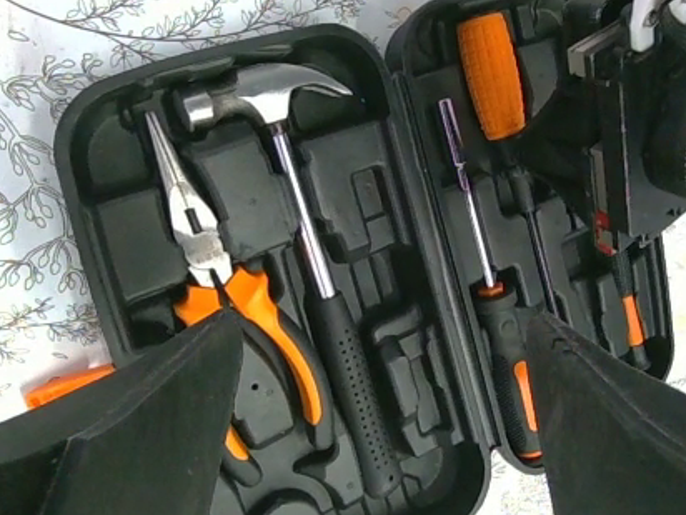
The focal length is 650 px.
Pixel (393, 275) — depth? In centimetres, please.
31.6
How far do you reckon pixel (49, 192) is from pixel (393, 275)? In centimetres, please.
15.4
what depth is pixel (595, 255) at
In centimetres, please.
36.4
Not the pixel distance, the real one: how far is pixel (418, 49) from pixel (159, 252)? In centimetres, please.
15.3
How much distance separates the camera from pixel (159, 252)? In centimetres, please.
25.8
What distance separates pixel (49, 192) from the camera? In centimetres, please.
26.5
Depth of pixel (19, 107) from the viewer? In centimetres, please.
25.7
